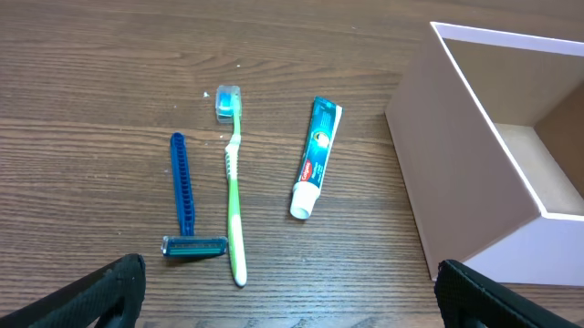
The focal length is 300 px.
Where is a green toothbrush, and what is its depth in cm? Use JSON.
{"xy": [234, 200], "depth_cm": 22.8}
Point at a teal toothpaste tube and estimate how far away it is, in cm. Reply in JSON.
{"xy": [317, 155], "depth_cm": 25.0}
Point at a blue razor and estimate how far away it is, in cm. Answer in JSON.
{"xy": [184, 200], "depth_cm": 21.8}
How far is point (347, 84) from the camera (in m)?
0.350
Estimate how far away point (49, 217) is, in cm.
20.5
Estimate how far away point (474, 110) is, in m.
0.188
